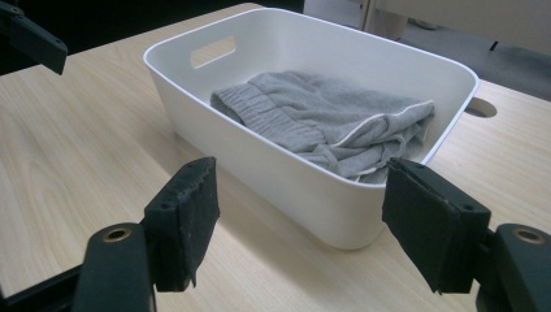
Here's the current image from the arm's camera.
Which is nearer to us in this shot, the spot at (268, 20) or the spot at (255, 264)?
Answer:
the spot at (255, 264)
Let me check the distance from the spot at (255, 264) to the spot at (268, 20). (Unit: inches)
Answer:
12.0 in
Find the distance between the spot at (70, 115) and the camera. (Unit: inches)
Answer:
14.3 in
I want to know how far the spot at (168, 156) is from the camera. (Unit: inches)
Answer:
12.2 in
